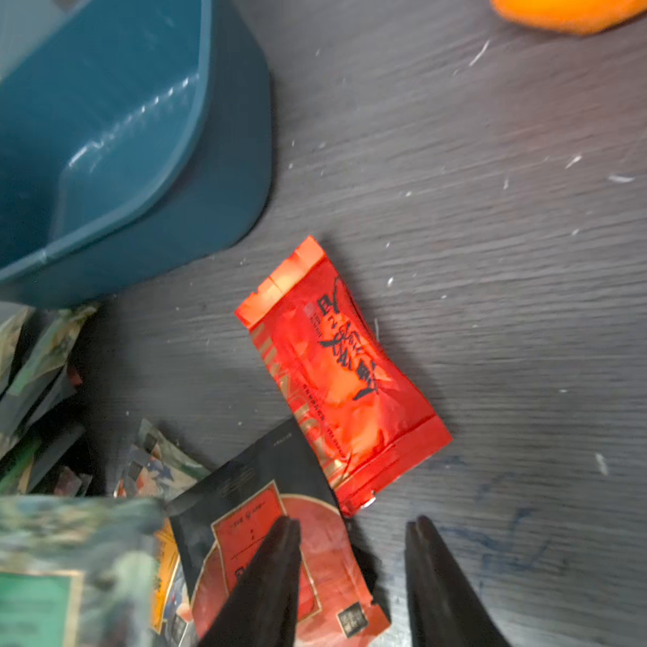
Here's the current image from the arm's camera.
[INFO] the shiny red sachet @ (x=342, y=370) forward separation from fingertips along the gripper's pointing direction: 0.066 metres
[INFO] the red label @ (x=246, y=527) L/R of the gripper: left
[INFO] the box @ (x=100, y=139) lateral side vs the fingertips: left
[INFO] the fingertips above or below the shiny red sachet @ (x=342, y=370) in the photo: below
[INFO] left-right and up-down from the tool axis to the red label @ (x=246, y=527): 0.050 metres left, 0.053 metres down
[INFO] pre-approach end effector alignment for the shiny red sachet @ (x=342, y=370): 0.009 metres left, 0.004 metres up
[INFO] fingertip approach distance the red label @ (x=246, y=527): 0.040 metres
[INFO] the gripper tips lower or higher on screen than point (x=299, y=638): higher
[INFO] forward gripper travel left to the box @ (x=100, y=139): 0.266 metres
